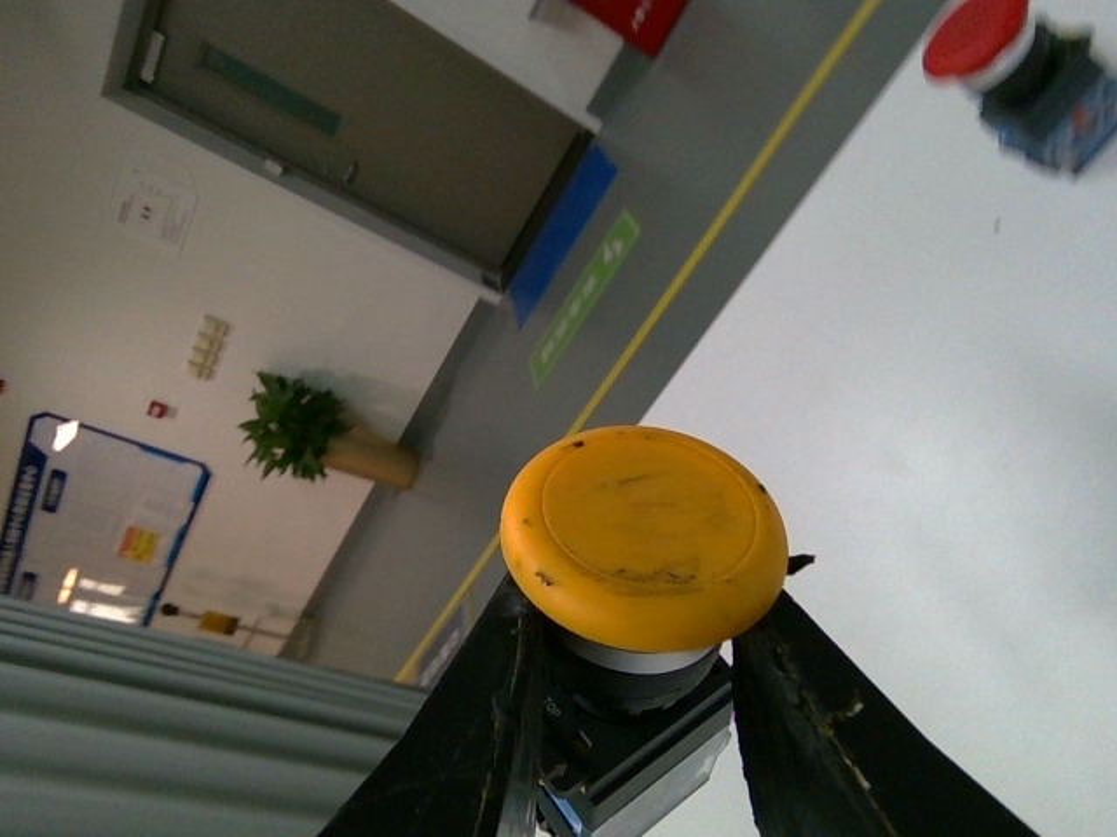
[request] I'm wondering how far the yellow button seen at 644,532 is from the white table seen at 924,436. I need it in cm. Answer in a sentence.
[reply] The white table seen at 924,436 and the yellow button seen at 644,532 sit about 25.9cm from each other.
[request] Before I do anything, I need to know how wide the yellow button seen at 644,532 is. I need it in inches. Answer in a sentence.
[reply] From the image, the width of the yellow button seen at 644,532 is estimated at 1.4in.
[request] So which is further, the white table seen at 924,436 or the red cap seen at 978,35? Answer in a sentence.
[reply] As for the white table seen at 924,436 and the red cap seen at 978,35, the farther away is the white table.
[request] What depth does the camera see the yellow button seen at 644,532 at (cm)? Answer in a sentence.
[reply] In this image, the depth of the yellow button seen at 644,532 is roughly 8.3cm.
